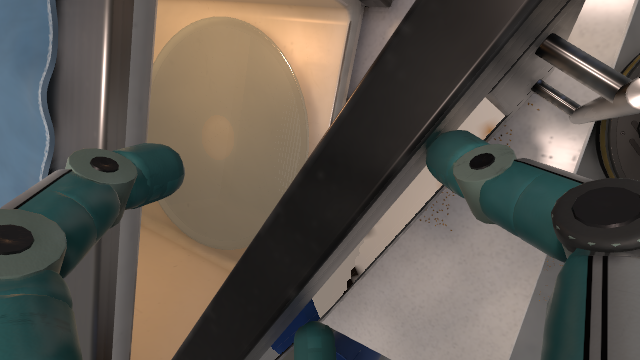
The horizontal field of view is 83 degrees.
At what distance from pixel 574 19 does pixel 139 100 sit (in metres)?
0.22

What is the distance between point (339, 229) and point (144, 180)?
6.3 cm

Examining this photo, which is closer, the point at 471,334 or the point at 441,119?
the point at 441,119

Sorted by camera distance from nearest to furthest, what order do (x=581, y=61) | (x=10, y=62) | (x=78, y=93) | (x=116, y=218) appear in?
(x=116, y=218) < (x=581, y=61) < (x=78, y=93) < (x=10, y=62)

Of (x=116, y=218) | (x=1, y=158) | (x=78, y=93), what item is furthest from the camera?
(x=1, y=158)

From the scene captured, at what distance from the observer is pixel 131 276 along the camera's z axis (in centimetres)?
22.4

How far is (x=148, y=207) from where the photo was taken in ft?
1.88

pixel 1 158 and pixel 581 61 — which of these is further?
pixel 1 158

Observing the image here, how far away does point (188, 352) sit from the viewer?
0.567 feet

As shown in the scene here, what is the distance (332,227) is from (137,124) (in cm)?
13.8

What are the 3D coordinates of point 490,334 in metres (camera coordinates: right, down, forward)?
(0.179, 0.163, 0.378)

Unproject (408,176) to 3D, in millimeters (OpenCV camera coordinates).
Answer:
(33, -1, 133)

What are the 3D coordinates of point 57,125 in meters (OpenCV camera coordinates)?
(-0.150, -0.031, 0.206)

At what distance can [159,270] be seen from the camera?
452 millimetres

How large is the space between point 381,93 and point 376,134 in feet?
0.04

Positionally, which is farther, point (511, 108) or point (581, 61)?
point (511, 108)

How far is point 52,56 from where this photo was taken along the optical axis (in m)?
0.20

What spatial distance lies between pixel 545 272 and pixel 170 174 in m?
1.32

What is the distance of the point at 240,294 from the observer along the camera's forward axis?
15.2cm

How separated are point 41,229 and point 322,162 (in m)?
0.08

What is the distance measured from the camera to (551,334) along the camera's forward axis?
5.7 cm

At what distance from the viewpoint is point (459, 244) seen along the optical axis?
384mm

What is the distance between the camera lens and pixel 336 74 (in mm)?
388
